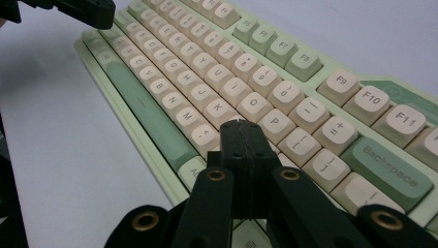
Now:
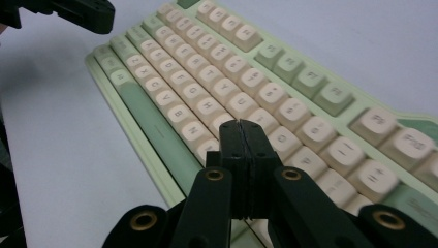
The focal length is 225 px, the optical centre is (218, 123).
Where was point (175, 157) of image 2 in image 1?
[156, 125]
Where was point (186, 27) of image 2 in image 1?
[169, 8]
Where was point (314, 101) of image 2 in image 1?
[286, 69]
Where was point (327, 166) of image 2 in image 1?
[295, 125]
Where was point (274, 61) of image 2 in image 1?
[249, 34]
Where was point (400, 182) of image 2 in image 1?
[358, 134]
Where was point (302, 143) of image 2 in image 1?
[272, 106]
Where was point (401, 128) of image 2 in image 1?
[362, 87]
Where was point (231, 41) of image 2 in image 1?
[211, 20]
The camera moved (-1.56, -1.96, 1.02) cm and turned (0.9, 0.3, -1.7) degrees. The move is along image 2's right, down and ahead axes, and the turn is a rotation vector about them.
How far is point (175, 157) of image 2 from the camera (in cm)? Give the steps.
Same point in image 1: (156, 125)
Lens distortion: small
Corrected for the turn = (156, 125) rotated by (-0.9, -0.3, 1.7) degrees = (155, 127)
Shift in y = 127 - 157 = -30 px
Pixels from centre = 127 - 123 = 4 px
Depth = (focal length * move down - pixels from centre * move ahead) / shift = (225 * (-1.96) - 4 * 1.02) / (-30) = (-441 - 4.08) / (-30) = -445.08 / (-30) = 14.8 cm
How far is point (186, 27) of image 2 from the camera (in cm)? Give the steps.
Same point in image 1: (169, 8)
Lens distortion: small
Corrected for the turn = (169, 8) rotated by (-0.9, -0.3, 1.7) degrees = (172, 11)
Shift in y = 11 - 27 = -16 px
Pixels from centre = 11 - 123 = -112 px
Depth = (focal length * move down - pixels from centre * move ahead) / shift = (225 * (-1.96) - (-112) * 1.02) / (-16) = (-441 - (-114.24)) / (-16) = -326.76 / (-16) = 20.4 cm
